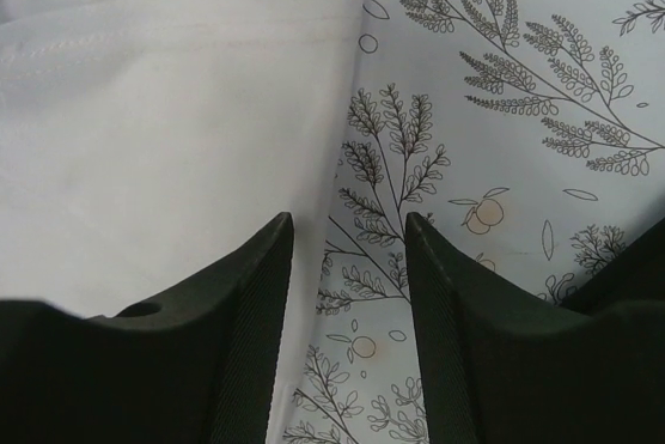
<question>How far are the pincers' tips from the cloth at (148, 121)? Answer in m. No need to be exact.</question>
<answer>0.08</answer>
